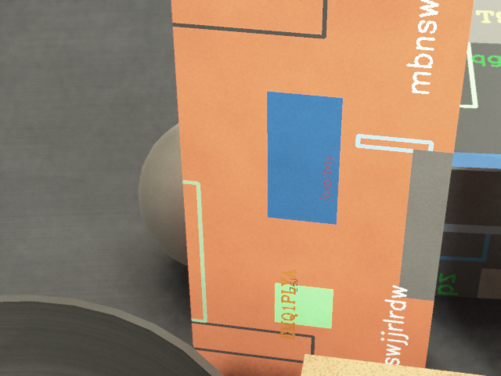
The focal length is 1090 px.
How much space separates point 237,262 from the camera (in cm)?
37.4

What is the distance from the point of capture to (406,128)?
32.8cm

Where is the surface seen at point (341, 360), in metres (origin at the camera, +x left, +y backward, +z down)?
(-0.028, -0.331, 0.052)

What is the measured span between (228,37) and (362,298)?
4.29 inches

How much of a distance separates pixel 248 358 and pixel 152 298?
0.231 feet

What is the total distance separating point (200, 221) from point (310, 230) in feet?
0.12

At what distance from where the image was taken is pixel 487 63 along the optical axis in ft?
1.55

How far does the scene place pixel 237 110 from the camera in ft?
1.10

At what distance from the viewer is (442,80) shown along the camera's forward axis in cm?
31.5

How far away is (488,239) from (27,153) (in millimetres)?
233

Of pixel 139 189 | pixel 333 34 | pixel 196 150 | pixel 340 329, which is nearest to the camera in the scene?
pixel 333 34

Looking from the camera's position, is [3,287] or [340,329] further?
[3,287]

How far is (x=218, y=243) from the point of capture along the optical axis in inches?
14.59

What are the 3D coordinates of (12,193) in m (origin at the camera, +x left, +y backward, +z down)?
(0.112, -0.515, 0.002)

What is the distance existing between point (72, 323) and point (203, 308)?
0.163 feet

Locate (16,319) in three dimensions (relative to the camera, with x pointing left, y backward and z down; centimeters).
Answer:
(7.9, -36.8, 4.4)

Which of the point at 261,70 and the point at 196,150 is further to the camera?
the point at 196,150

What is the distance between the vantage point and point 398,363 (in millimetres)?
392

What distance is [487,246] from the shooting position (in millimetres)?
438

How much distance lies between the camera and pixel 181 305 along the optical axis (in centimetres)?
45.6

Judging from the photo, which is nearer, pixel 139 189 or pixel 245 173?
pixel 245 173

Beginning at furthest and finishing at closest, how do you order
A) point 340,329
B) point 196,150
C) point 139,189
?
point 139,189 > point 340,329 > point 196,150

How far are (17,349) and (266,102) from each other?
124mm
